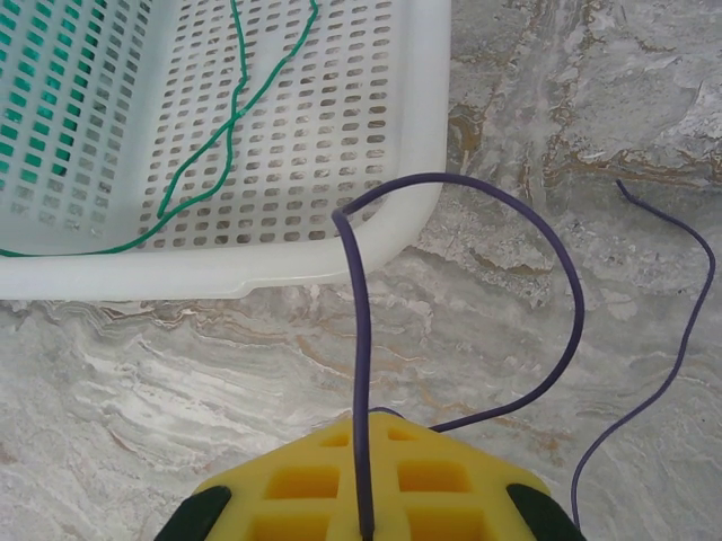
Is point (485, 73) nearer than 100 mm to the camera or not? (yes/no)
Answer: no
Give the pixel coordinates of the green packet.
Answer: No green packet in view, so I can't say.
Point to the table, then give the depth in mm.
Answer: (169, 372), 263 mm
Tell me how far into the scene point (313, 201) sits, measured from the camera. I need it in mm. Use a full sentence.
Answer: Measured from the camera, point (313, 201) is 255 mm away.
